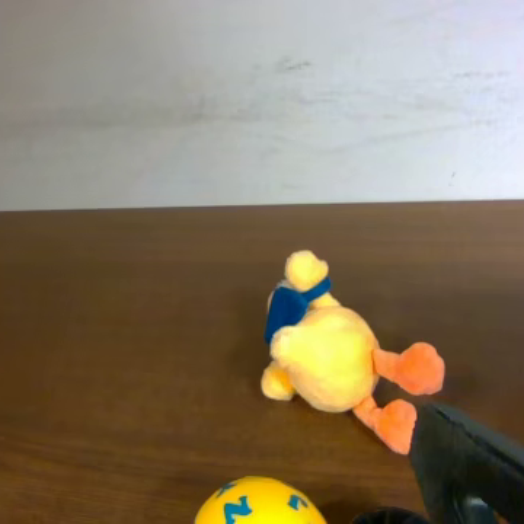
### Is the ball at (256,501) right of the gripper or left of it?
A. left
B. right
B

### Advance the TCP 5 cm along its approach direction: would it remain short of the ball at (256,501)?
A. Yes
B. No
A

